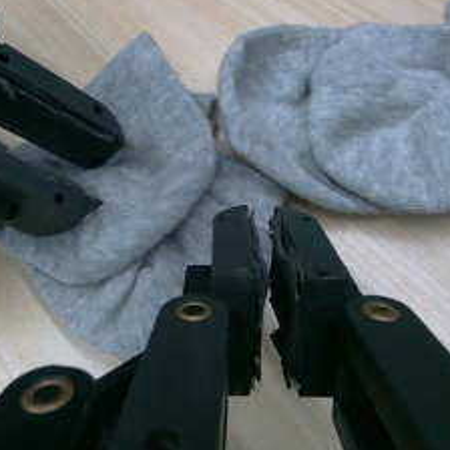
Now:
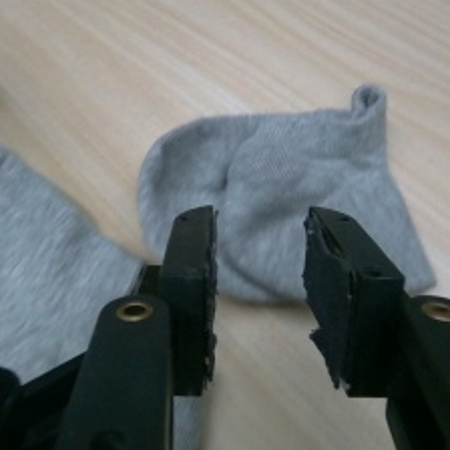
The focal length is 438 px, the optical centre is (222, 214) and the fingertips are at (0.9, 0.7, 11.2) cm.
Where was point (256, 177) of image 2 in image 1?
[344, 81]
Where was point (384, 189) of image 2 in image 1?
out of view
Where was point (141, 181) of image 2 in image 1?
[223, 73]
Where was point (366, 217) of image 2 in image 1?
out of view
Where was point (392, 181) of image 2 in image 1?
out of view
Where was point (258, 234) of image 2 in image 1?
[343, 143]
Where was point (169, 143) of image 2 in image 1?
[251, 42]
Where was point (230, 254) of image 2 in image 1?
[316, 158]
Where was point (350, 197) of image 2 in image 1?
[448, 107]
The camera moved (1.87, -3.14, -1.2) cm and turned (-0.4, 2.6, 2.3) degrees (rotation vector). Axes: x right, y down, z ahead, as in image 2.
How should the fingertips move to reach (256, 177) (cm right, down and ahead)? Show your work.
In image 1: (344, 81)
Lens distortion: small
Without the rotation = (344, 81) rotated by (0.4, -2.6, -2.3) degrees = (318, 75)
Parallax in y = 75 - 177 = -102 px
Pixels from centre = 75 - 214 = -139 px
Depth = (focal length * move down - pixels from centre * move ahead) / parallax = (438 * (-3.14) - (-139) * (-1.2)) / (-102) = (-1375.32 - 166.8) / (-102) = -1542.12 / (-102) = 15.1 cm
Right of the camera = (x - centre x) * depth / focal length = (256 - 222) * 15.1 / 438 = 1.2 cm
Down from the camera = (y - centre y) * depth / focal length = (177 - 214) * 15.1 / 438 = -1.3 cm
From the fingertips = (right, down, depth) - fingertips = (1.2, -1.3, 15.1) - (0.9, 0.7, 11.2) = (0.3, -2.0, 3.9) cm
Would closing now pinch that exact spot? no
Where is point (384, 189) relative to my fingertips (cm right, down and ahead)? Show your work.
In image 1: out of view, so can't triangulate
Depth: about 15.2 cm
Right of the camera = (x - centre x) * depth / focal length = (384 - 222) * 15.2 / 438 = 5.6 cm
Down from the camera = (y - centre y) * depth / focal length = (189 - 214) * 15.2 / 438 = -0.9 cm
From the fingertips = (right, down, depth) - fingertips = (5.6, -0.9, 15.2) - (0.9, 0.7, 11.2) = (4.7, -1.6, 4.0) cm
Would closing now pinch that exact spot? no
